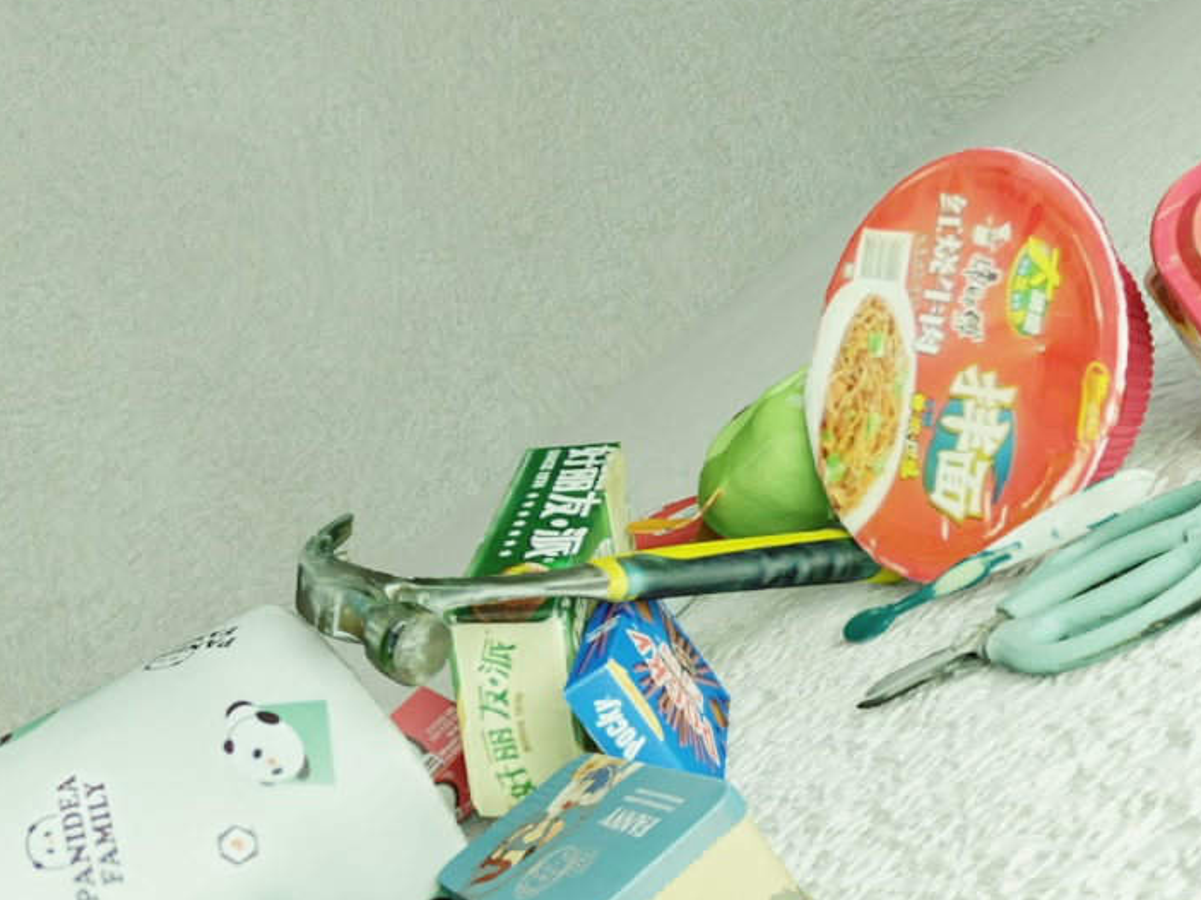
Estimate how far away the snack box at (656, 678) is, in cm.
72.1
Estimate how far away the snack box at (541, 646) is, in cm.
84.4
